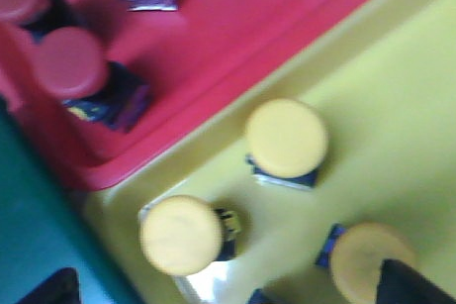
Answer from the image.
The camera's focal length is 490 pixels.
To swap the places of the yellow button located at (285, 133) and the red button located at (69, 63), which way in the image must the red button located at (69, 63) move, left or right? Right.
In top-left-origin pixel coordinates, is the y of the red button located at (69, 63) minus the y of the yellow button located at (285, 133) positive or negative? Negative.
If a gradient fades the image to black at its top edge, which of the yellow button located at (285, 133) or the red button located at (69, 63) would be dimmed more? The red button.
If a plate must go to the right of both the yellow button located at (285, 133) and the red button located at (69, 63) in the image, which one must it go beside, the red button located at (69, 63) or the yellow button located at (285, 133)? The yellow button.
